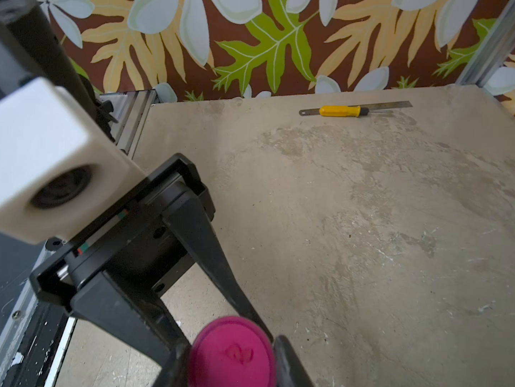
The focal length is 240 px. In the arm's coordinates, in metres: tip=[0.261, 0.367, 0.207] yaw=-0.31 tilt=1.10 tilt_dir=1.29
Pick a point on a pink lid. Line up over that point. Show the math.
Pink lid: at (232, 372)
Going straight down, the gripper lands at: (230, 351)
Gap right in the picture ≈ 0.001 m
Gap up in the picture ≈ -0.007 m
Picture right, in the arm's axes = (cos(yaw), sin(yaw)) = (cos(-0.31), sin(-0.31)) = (0.952, -0.305)
Picture up, in the arm's axes = (-sin(yaw), cos(yaw)) = (0.305, 0.952)
Move = gap right × picture right + gap up × picture up = 0.001 × (0.952, -0.305) + (-0.007) × (0.305, 0.952) = (-0.001, -0.007) m
Goal = tip + move = (0.261, 0.367) + (-0.001, -0.007) = (0.260, 0.360) m
Distance to move = √((-0.001)² + (-0.007)²) = 0.007 m
Already lined up (within 0.02 m)? 0.007 < 0.02, so yes
